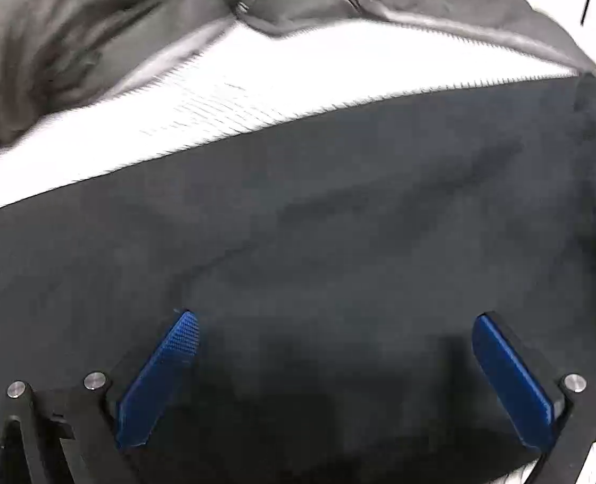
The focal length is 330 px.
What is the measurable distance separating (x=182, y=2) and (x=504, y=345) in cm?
61.0

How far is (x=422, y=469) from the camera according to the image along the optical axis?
0.109 metres

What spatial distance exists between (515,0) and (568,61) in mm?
336

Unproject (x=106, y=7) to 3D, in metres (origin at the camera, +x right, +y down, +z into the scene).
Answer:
(-0.308, -0.342, 0.338)

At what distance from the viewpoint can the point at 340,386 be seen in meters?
0.139

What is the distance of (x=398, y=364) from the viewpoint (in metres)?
0.140

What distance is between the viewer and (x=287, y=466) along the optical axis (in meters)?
0.120

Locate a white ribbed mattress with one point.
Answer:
(291,94)

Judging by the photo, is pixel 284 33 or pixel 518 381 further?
pixel 284 33

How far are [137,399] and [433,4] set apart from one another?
66.9cm

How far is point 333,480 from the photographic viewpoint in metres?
0.114

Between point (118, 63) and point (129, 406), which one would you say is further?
point (118, 63)

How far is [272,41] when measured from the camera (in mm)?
459

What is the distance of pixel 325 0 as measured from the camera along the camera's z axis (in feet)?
1.481

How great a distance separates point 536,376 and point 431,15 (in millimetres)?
592

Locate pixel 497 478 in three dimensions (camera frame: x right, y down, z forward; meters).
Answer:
(0.083, 0.109, 0.097)

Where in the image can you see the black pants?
(344, 227)

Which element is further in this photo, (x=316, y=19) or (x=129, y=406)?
(x=316, y=19)

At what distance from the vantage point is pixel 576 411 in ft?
0.159
